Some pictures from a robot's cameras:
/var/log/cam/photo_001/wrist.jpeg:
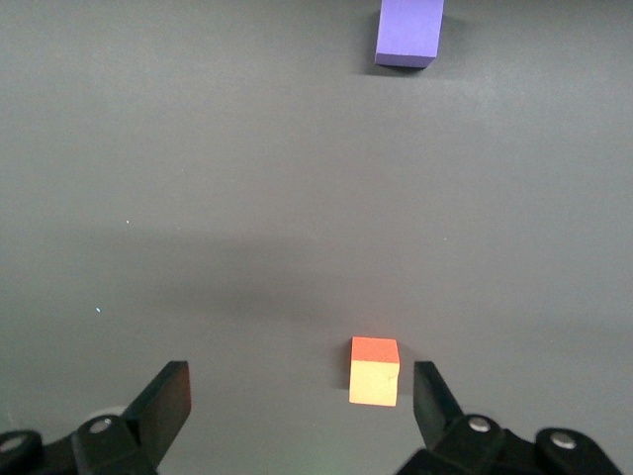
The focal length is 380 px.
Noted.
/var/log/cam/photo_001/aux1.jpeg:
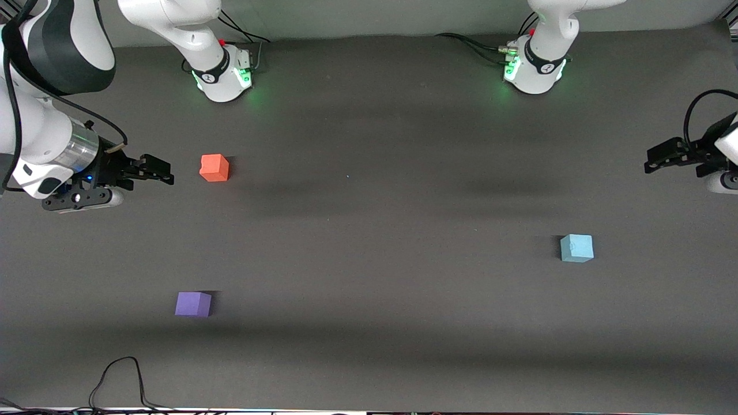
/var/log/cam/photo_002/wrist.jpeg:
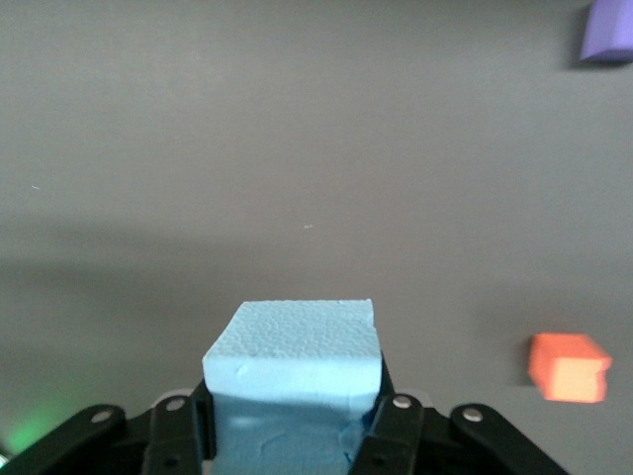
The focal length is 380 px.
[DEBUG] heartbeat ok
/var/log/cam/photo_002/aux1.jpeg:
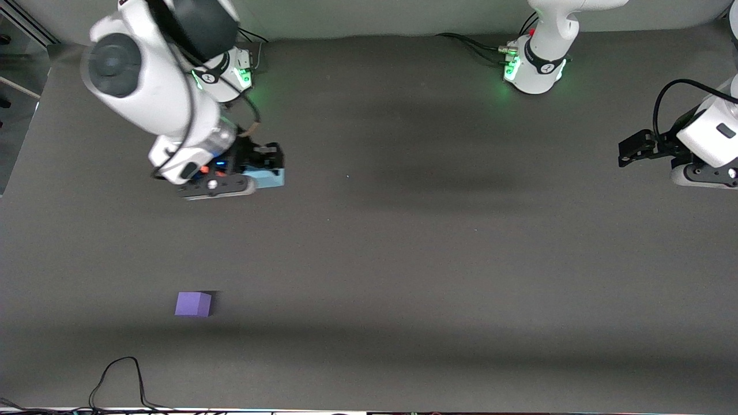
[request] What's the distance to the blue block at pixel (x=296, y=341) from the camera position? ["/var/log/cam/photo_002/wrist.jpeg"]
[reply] 131 mm.
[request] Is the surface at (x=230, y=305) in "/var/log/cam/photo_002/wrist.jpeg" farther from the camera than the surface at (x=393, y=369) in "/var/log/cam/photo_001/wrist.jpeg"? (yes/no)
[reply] Yes.
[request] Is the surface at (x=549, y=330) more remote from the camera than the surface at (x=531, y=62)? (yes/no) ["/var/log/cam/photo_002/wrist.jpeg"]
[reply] Yes.
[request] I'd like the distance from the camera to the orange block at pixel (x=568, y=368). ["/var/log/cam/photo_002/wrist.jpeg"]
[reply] 465 mm.
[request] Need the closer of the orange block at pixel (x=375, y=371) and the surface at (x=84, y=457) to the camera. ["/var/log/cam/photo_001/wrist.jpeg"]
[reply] The surface at (x=84, y=457).
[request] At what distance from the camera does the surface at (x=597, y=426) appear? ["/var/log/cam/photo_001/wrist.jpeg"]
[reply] 525 mm.
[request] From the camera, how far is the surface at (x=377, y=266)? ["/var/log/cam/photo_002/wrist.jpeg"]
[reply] 533 mm.
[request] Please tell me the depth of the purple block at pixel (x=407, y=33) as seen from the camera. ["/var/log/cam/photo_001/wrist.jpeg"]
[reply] 380 mm.
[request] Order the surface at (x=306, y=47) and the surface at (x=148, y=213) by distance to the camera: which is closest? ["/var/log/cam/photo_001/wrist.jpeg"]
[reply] The surface at (x=306, y=47).
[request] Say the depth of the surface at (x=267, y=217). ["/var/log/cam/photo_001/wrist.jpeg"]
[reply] 504 mm.
